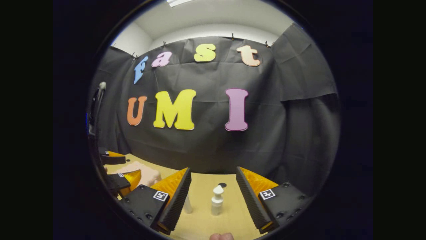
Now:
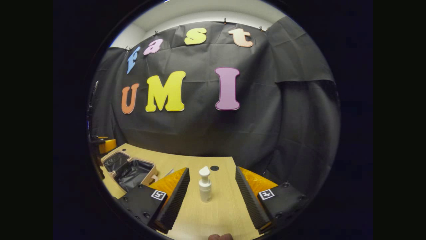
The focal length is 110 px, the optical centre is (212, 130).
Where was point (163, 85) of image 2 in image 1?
[172, 102]
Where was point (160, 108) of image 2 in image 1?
[169, 126]
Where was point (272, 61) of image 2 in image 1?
[277, 79]
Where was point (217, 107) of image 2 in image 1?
[226, 128]
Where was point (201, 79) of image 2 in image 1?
[212, 100]
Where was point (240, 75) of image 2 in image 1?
[249, 96]
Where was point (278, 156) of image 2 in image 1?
[282, 171]
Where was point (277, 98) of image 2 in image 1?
[282, 117]
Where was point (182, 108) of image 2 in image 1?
[192, 128]
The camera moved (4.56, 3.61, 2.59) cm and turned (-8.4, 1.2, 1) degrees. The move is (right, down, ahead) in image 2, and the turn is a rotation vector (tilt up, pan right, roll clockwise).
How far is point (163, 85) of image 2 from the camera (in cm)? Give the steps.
Same point in image 1: (172, 102)
Lens distortion: too large to triangulate
Depth by eye: about 65.1 cm
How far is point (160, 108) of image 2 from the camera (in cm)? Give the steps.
Same point in image 1: (169, 126)
Lens distortion: too large to triangulate
Depth by eye: about 69.5 cm
